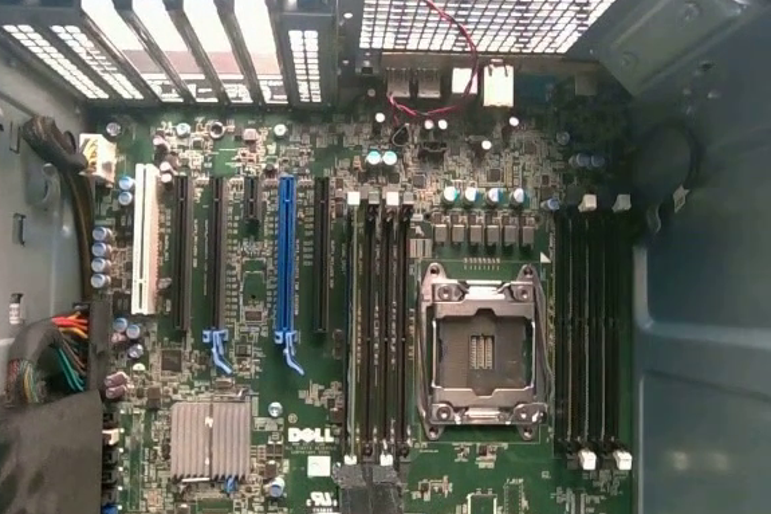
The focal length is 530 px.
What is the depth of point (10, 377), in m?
0.242
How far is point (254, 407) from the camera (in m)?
0.311
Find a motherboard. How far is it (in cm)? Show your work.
Pixel: (361, 287)
Edges: (112, 331), (629, 320)
Apparent span = sqrt((629 - 112)**2 + (331 - 320)**2) = 517 px
True span ~ 30.6 cm
Distance = focal length * true span / apparent span = 530 * 30.6 / 517 = 31.4 cm
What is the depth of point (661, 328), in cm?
29.4
